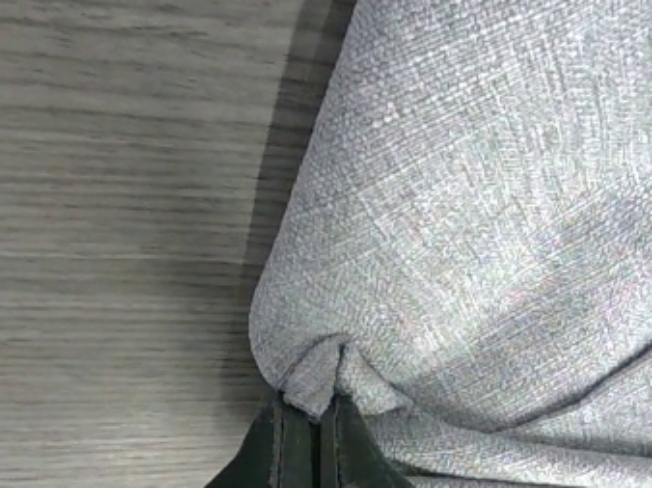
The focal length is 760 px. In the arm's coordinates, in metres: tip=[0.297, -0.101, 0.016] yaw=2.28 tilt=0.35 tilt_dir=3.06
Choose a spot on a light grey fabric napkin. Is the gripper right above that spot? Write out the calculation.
Light grey fabric napkin: at (608, 249)
Spot straight below the gripper: (307, 394)
Offset right in the image ≈ 0.061 m
Offset up in the image ≈ 0.027 m
Image right, in the arm's axes = (cos(yaw), sin(yaw)) = (cos(2.28), sin(2.28)) = (-0.651, 0.759)
Image up, in the arm's axes = (-sin(yaw), cos(yaw)) = (-0.759, -0.651)
Move = offset right × image right + offset up × image up = 0.061 × (-0.651, 0.759) + 0.027 × (-0.759, -0.651) = (-0.060, 0.029) m
New position = tip + move = (0.297, -0.101) + (-0.060, 0.029) = (0.237, -0.072) m
Length of the move = √((-0.060)² + 0.029²) = 0.067 m
Lined up (within 0.02 m)? 0.067 ≥ 0.02, so no
